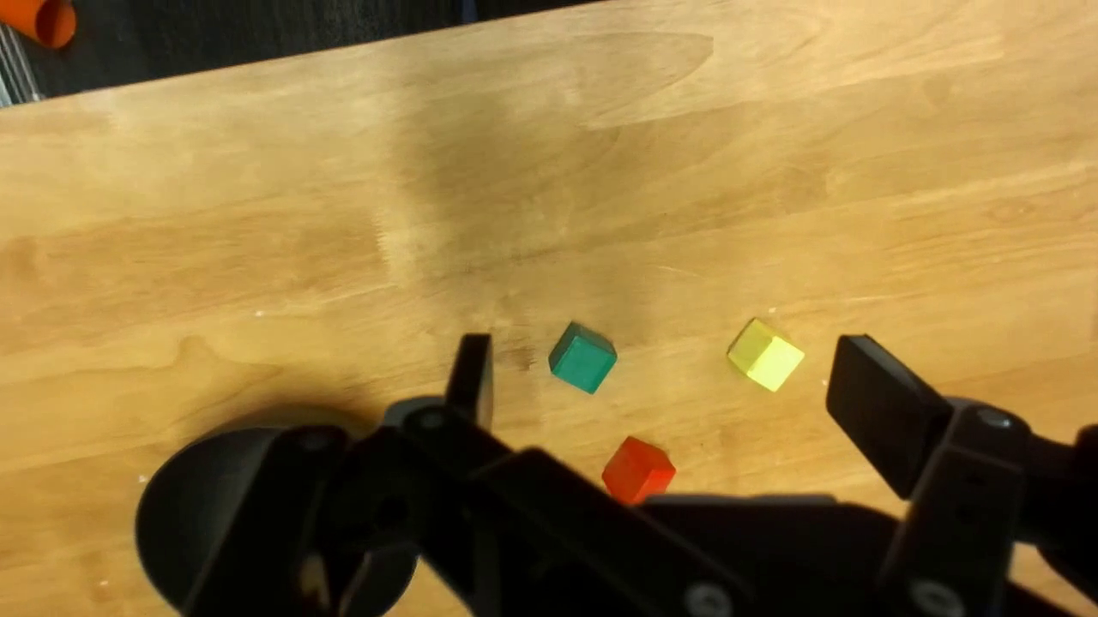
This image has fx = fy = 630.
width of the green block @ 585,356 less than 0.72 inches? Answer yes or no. no
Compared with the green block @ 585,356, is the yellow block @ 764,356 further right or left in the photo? right
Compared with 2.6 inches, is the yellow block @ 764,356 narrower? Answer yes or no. yes
